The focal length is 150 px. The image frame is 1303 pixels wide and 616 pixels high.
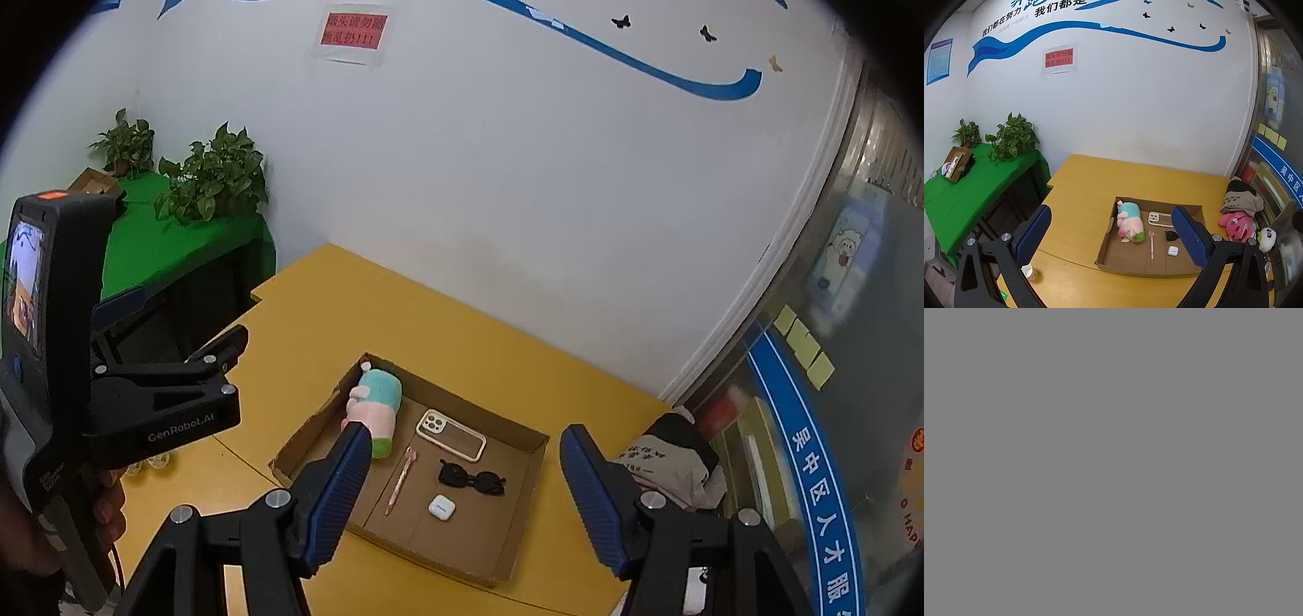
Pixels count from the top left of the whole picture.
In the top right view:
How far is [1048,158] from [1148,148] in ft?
2.895

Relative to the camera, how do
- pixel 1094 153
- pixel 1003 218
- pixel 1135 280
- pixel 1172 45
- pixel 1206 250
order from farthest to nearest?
pixel 1003 218, pixel 1094 153, pixel 1172 45, pixel 1135 280, pixel 1206 250

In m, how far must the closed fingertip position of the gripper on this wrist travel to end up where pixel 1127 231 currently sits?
0.485

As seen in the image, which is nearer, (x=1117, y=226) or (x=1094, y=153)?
(x=1117, y=226)

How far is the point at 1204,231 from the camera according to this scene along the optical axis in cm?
6.8

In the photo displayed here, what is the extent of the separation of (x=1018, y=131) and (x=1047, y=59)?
23.74 inches

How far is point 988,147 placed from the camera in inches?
48.08

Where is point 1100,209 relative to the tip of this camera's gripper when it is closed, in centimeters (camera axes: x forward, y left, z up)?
(59.5, 5.5, -21.0)

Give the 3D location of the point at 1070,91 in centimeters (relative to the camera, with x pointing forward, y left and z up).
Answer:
(88.9, 28.1, 48.4)

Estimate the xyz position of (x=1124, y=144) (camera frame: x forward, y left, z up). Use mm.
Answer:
(1018, -89, 120)

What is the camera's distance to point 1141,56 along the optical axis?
67.7 cm

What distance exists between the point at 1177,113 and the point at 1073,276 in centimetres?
101.6

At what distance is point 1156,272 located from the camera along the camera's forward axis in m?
0.439

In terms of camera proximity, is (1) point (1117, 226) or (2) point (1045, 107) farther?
(2) point (1045, 107)

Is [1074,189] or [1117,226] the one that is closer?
[1117,226]

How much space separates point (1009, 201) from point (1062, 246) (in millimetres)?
973

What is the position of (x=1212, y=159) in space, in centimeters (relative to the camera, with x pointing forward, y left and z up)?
(90.5, -76.3, 1.4)

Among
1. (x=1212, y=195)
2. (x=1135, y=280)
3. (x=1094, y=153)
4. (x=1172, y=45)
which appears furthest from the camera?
(x=1094, y=153)

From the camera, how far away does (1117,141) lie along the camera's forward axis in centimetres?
101.1

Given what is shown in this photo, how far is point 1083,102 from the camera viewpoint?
91.4 cm

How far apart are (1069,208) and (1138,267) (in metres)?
0.452

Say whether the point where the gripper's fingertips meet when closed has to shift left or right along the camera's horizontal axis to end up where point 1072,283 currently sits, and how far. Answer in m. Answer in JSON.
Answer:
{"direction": "left", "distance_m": 0.146}

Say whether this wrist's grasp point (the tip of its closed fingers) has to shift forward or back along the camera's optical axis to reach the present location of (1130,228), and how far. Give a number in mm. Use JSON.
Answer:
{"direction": "forward", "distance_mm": 408}

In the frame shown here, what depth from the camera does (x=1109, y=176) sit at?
0.958 m

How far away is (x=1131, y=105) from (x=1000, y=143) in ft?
3.535

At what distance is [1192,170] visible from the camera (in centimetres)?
99.8

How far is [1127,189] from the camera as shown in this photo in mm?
857
